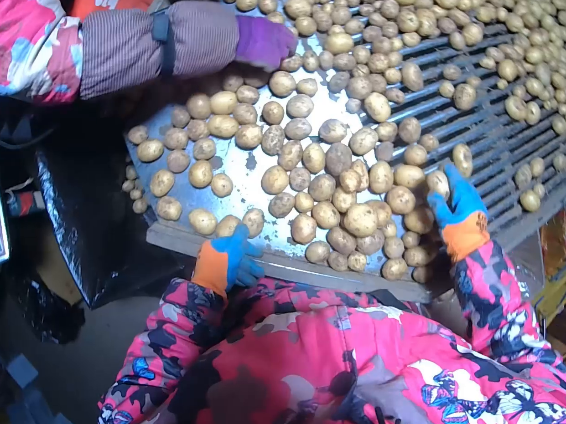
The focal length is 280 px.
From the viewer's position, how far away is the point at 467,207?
13.74 inches

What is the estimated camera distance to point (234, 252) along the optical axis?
424mm

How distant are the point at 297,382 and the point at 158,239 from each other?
389mm

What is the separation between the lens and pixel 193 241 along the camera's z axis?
49.5 centimetres

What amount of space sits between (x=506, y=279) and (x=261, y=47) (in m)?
0.487

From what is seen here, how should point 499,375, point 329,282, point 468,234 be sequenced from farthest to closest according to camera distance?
point 329,282 → point 468,234 → point 499,375

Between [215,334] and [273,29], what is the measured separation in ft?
1.497

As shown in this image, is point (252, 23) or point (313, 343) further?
point (252, 23)

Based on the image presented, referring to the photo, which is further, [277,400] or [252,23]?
[252,23]

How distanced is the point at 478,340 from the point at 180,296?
42.6cm

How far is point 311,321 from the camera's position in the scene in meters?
0.239

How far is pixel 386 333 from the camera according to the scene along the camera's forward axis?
21.1cm

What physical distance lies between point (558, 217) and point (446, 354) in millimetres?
1034

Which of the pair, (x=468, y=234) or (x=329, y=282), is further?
(x=329, y=282)

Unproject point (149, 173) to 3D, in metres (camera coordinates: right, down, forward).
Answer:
(-0.267, -0.075, 0.512)

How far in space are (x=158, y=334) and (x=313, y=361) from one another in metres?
0.239

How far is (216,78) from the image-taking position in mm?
458

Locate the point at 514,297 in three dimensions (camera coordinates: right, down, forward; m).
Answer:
(0.312, 0.122, 0.274)

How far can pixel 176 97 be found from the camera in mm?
482

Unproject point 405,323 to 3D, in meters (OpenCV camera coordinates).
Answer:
(0.114, 0.108, 0.235)

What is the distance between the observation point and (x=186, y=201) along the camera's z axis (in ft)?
1.709

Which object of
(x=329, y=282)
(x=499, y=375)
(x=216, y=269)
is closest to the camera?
(x=499, y=375)

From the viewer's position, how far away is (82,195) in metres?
0.648
